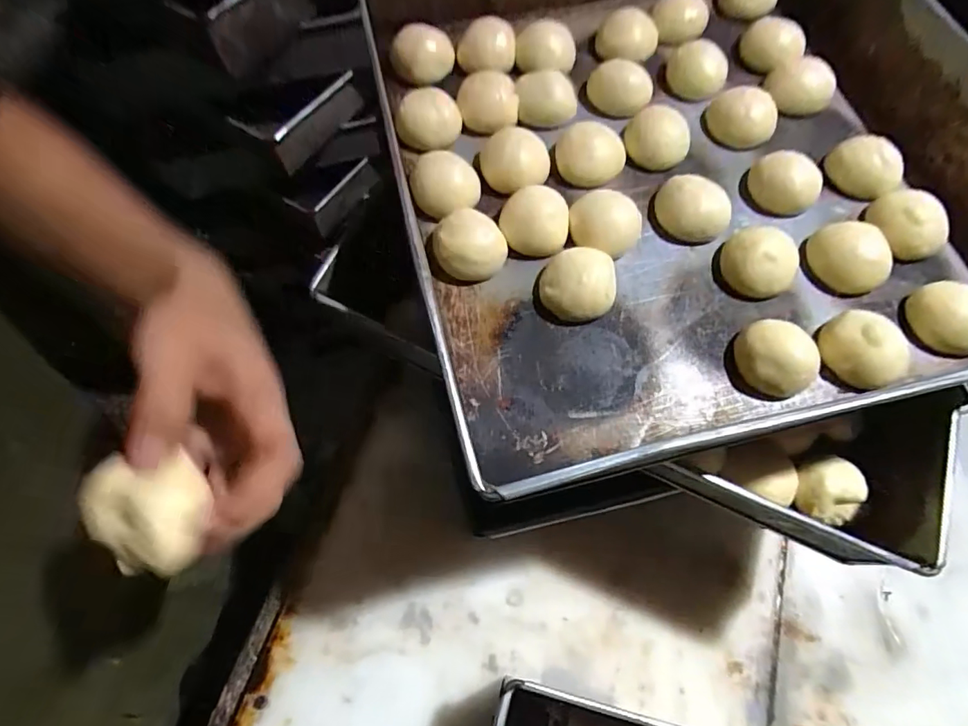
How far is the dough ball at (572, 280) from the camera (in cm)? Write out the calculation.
Edges: (536, 285), (617, 285)
True size ≈ 5.2 cm
Apparent size = 617 − 536 = 81 px
Focal length ≈ 490 px
Distance from the camera = focal length × true size / apparent size = 490 × 5.2 / 81 = 31.5 cm
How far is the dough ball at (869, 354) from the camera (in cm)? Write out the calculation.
Edges: (816, 344), (910, 344)
True size ≈ 5.7 cm
Apparent size = 910 − 816 = 94 px
Distance from the camera = focal length × true size / apparent size = 490 × 5.7 / 94 = 29.7 cm
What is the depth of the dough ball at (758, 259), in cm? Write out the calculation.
Edges: (717, 263), (799, 263)
True size ≈ 5.5 cm
Apparent size = 799 − 717 = 82 px
Distance from the camera = focal length × true size / apparent size = 490 × 5.5 / 82 = 32.9 cm
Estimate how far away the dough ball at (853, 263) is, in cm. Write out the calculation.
Edges: (803, 257), (892, 257)
True size ≈ 5.9 cm
Apparent size = 892 − 803 = 89 px
Distance from the camera = focal length × true size / apparent size = 490 × 5.9 / 89 = 32.5 cm
